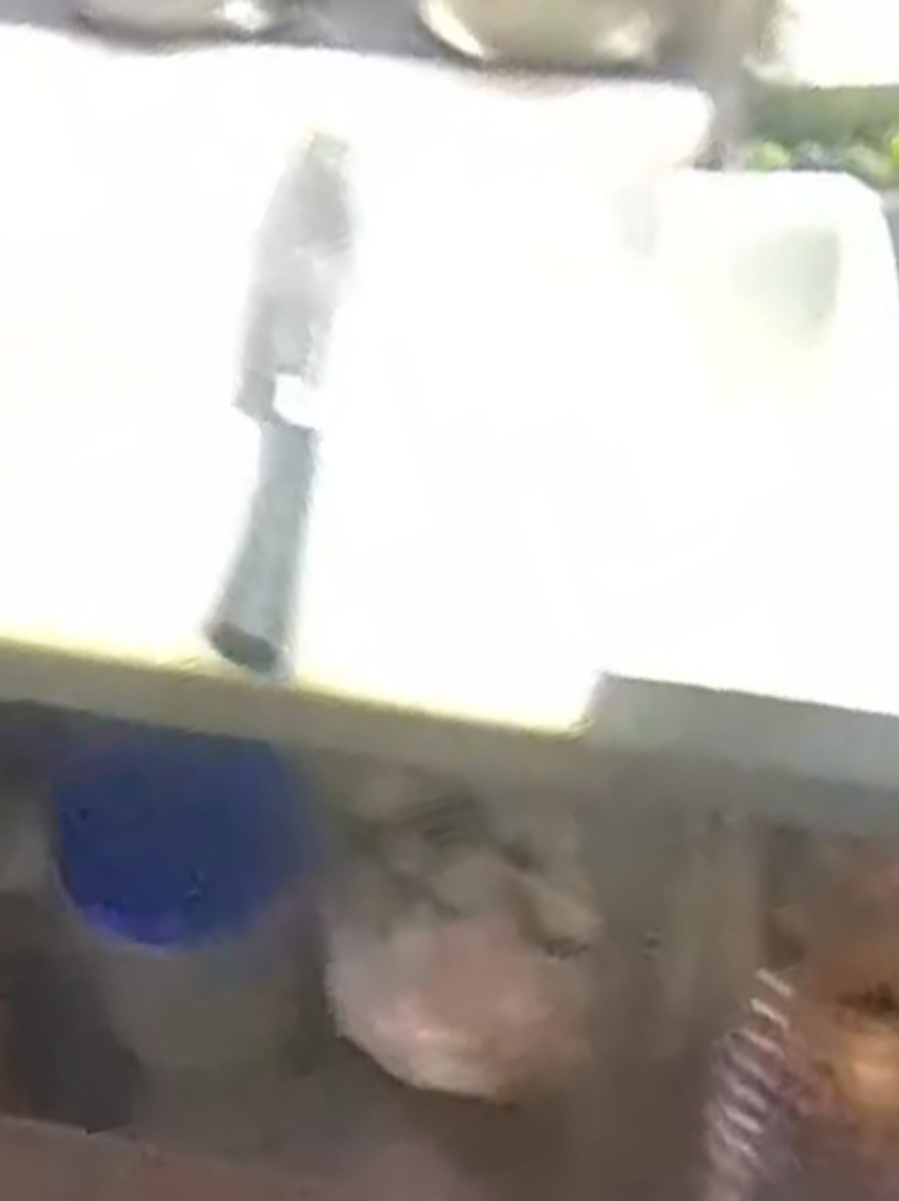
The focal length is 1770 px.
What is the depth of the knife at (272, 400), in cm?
69.5
